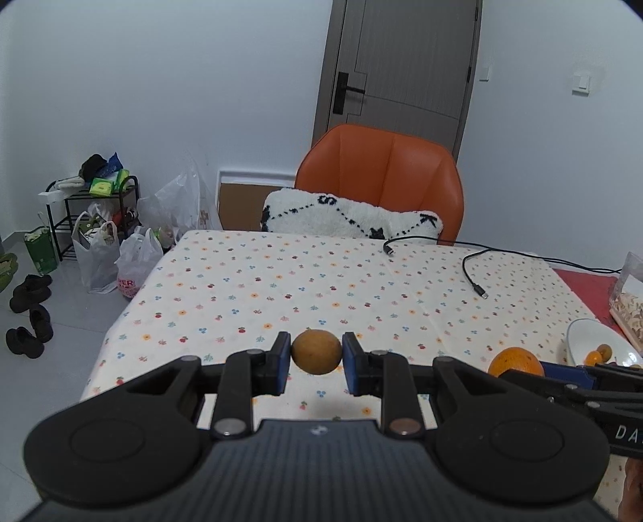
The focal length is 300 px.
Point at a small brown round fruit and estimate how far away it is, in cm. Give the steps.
Pixel: (316, 350)
Opposite edges: (316, 329), (316, 374)
Size in pixels = 374 − 329 = 45 px
True size ≈ 2.1 cm
Distance = focal length × true size / size in pixels = 300 × 2.1 / 45 = 14.0 cm
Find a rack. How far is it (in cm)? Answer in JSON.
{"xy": [65, 225], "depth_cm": 146.3}
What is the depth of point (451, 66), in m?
1.31
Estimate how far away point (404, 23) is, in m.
1.17
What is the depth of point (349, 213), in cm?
76.0
